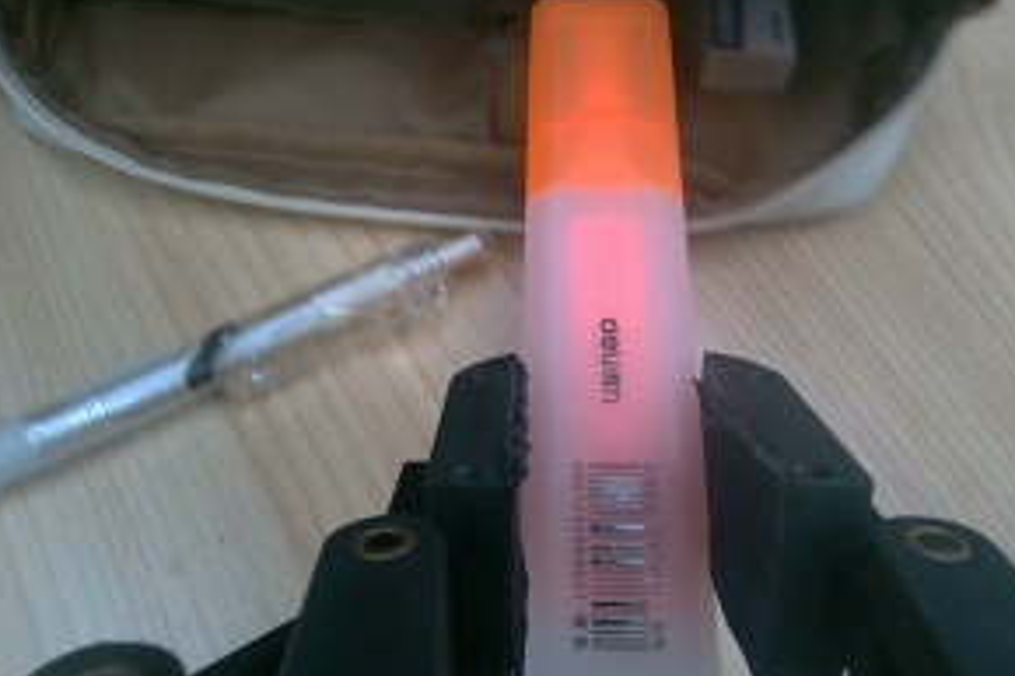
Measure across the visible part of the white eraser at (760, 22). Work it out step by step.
Physical size: about 1.7 cm
Edges: (708, 22), (792, 22)
Apparent size = 792 - 708 = 84 px
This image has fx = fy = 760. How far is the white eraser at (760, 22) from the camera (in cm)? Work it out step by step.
Distance from the camera = focal length * physical size / apparent size = 760 * 1.7 / 84 = 15.4 cm
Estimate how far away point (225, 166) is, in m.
0.17
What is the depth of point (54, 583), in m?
0.14
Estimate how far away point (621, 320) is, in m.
0.09
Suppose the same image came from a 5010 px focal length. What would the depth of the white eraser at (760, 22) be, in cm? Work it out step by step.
Distance from the camera = focal length * physical size / apparent size = 5010 * 1.7 / 84 = 101.4 cm
